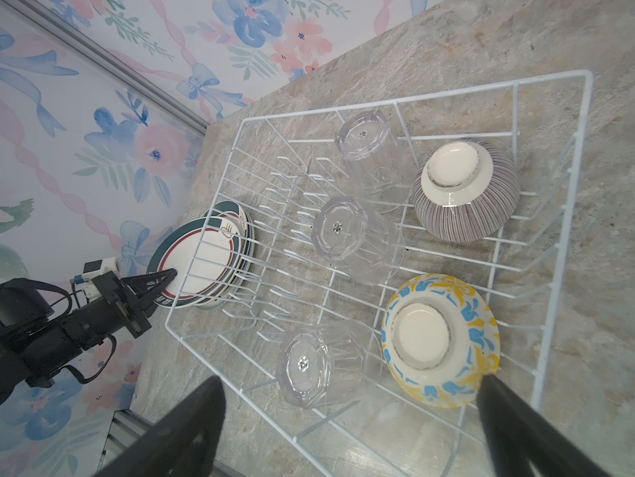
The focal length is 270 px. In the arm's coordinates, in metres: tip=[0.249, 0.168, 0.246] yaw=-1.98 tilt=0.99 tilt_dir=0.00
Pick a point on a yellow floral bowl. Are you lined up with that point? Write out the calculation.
Yellow floral bowl: pixel (441, 343)
Where the gripper would land if it went straight down: (449, 373)
Error right in the image ≈ -0.001 m
Error up in the image ≈ 0.022 m
Image right, in the arm's axes = (cos(yaw), sin(yaw)) = (cos(-1.98), sin(-1.98)) = (-0.398, -0.917)
Image up, in the arm's axes = (-sin(yaw), cos(yaw)) = (0.917, -0.398)
Move = error right * image right + error up * image up = -0.001 * (-0.398, -0.917) + 0.022 * (0.917, -0.398) = (0.021, -0.008) m
New position = tip + move = (0.249, 0.168) + (0.021, -0.008) = (0.270, 0.160) m
Length of the move = sqrt(0.021^2 + (-0.008)^2) = 0.022 m
Lined up (within 0.02 m)? 0.022 >= 0.02, so no
